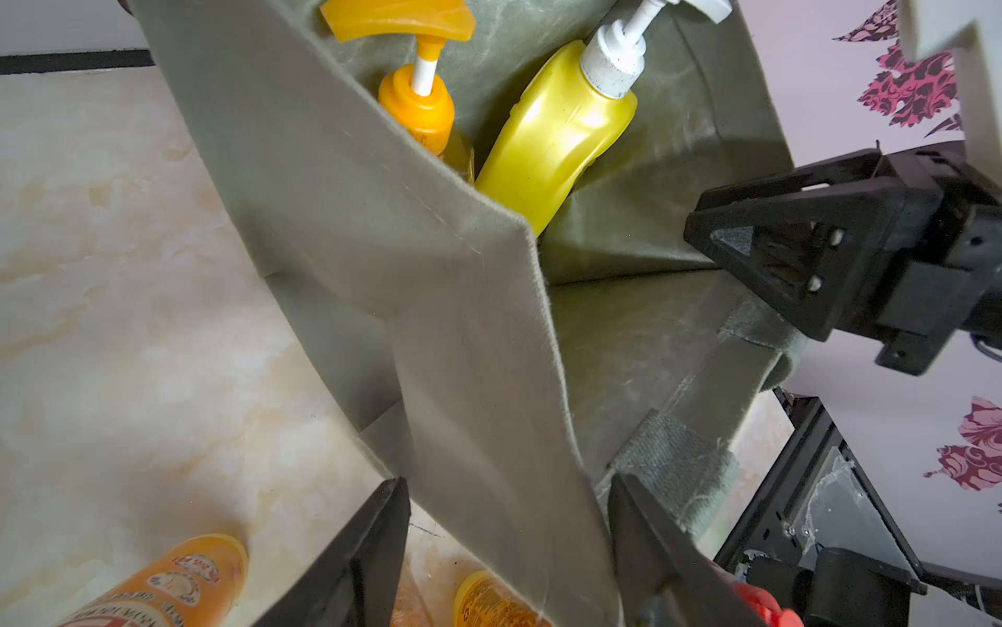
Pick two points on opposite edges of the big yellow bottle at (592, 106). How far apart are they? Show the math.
Physical size ≈ 6.6 cm
Edge pixels: (543, 67), (623, 130)
Size in pixels = sqrt((623 - 543)^2 + (130 - 67)^2) = 102 px
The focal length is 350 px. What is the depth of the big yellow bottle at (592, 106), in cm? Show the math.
Depth = focal length * physical size / size in pixels = 350 * 6.6 / 102 = 22.6 cm
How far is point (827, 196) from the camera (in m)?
0.155
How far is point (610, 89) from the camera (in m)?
0.213
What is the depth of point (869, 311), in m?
0.156
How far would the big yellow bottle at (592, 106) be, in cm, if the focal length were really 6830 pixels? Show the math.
Depth = focal length * physical size / size in pixels = 6830 * 6.6 / 102 = 441.9 cm
